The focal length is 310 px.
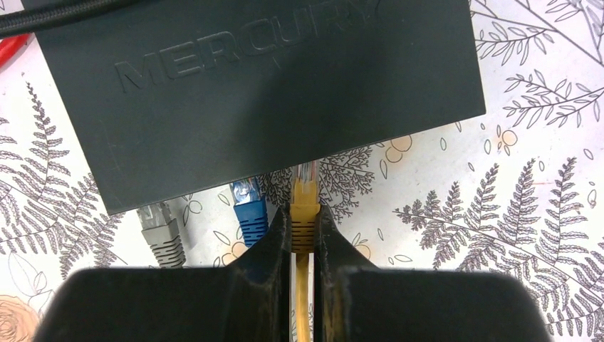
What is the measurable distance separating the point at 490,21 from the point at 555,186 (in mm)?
86

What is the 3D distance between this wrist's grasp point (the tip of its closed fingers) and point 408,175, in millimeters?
54

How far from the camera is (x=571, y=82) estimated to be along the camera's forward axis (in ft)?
0.466

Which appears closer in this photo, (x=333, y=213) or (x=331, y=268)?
(x=331, y=268)

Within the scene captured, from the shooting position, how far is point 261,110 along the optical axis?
0.119m

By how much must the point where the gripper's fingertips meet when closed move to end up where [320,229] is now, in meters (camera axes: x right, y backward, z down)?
(0.006, 0.040, 0.001)

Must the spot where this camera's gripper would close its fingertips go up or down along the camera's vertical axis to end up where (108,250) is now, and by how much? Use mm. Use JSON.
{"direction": "down", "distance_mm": 21}

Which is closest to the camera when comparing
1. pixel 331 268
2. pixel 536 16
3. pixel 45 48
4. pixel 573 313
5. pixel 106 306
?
pixel 106 306

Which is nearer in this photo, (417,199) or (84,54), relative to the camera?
(84,54)

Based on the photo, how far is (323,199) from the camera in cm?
15.2

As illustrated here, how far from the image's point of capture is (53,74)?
0.115 m

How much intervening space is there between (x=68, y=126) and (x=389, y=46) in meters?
0.149

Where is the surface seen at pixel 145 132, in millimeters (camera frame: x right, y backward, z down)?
(-62, -120, -16)

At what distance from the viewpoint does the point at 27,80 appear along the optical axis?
0.461 ft

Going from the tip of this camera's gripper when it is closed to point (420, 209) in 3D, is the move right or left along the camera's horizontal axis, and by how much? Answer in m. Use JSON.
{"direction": "right", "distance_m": 0.058}

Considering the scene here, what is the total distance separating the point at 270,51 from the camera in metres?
0.115

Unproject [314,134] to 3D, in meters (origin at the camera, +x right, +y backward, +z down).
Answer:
(0.004, -0.120, -0.016)

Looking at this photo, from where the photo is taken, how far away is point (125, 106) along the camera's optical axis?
0.118 meters

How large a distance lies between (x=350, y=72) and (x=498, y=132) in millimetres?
84

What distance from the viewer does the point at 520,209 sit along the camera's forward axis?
0.503 feet

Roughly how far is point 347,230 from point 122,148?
4.19 inches

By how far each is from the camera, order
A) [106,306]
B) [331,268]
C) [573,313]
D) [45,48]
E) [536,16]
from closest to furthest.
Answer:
[106,306] → [331,268] → [45,48] → [536,16] → [573,313]

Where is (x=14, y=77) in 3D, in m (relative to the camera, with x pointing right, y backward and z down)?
(-0.133, -0.140, -0.045)

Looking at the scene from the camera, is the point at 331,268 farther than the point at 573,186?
No

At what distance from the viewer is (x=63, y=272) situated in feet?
0.519

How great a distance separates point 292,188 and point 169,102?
0.059 m
